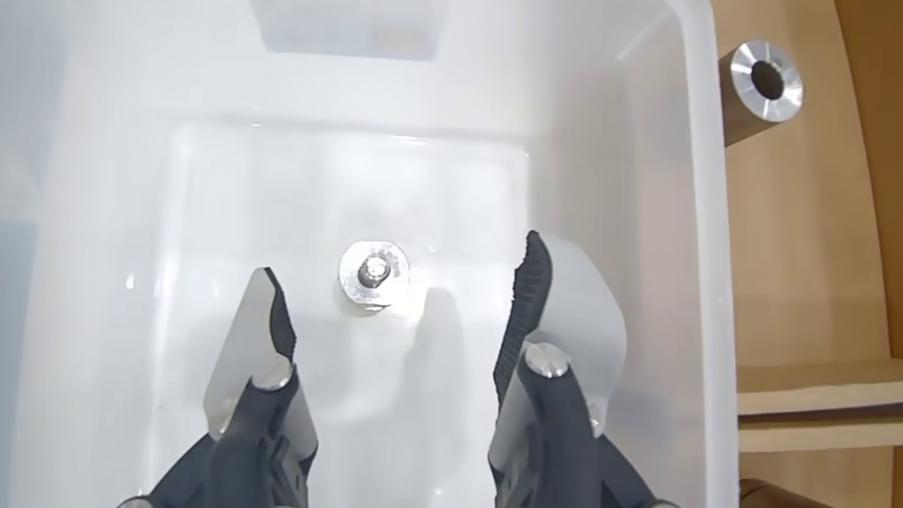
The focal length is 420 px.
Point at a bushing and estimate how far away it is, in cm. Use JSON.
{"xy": [765, 85], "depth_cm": 17.6}
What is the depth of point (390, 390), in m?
0.189
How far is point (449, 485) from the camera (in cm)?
18.7
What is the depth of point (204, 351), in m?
0.181
